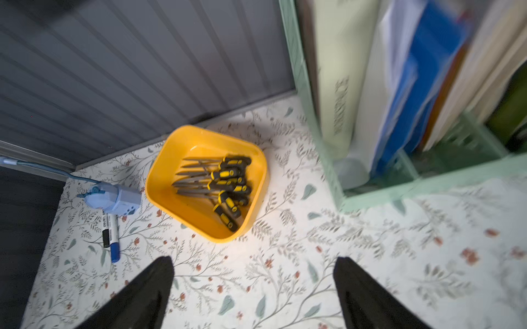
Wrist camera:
Input: Distance-wise, which is closer to the fingertips: the files at pixel [216, 186] or the lamp at pixel [114, 199]?
Output: the files
